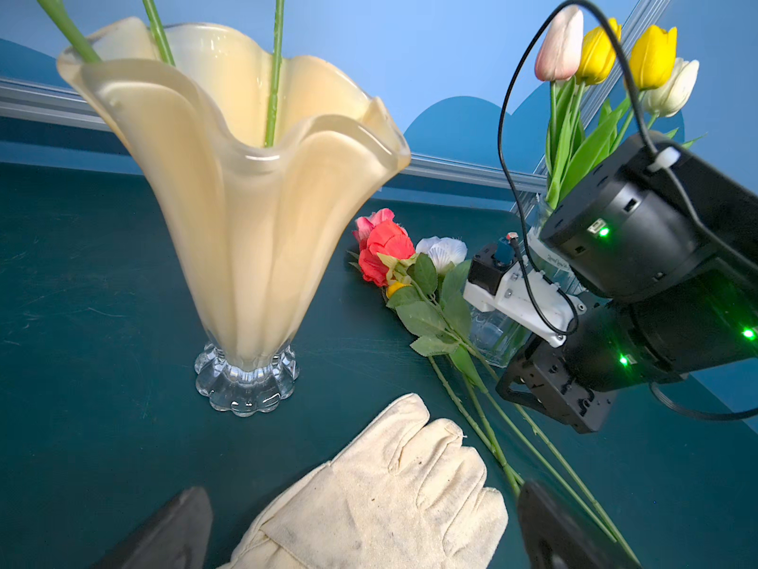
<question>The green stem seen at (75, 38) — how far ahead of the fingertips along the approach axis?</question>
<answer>7.3 cm</answer>
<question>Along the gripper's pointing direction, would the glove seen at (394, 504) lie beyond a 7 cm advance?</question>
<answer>yep</answer>
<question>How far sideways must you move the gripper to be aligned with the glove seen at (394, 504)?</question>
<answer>right: 2.2 cm</answer>
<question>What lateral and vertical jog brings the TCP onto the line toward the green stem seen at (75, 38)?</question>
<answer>left: 9.9 cm; up: 11.5 cm</answer>
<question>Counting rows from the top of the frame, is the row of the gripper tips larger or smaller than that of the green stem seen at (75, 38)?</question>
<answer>larger</answer>
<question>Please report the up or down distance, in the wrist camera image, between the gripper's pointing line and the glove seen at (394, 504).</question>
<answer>down: 15.6 cm</answer>
